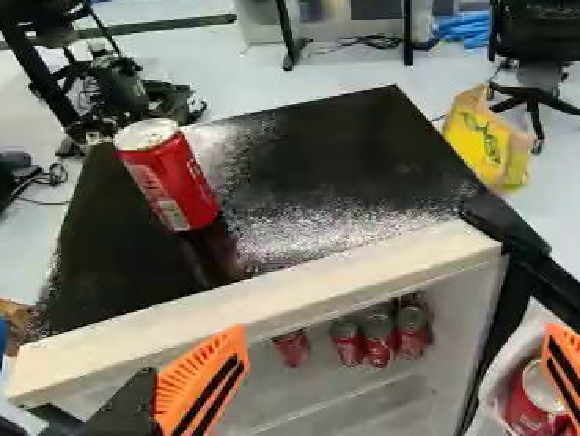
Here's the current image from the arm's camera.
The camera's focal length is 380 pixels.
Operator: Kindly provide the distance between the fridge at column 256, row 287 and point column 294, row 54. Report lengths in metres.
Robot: 2.963 m.
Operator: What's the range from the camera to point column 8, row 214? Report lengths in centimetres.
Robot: 214.6 cm.
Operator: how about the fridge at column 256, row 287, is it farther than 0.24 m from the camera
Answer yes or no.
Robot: Yes.
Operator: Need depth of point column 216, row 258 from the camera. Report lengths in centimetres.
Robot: 39.9 cm.
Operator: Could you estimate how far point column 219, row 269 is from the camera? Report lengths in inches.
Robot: 15.3 in.
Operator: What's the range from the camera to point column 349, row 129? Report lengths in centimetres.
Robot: 54.1 cm.
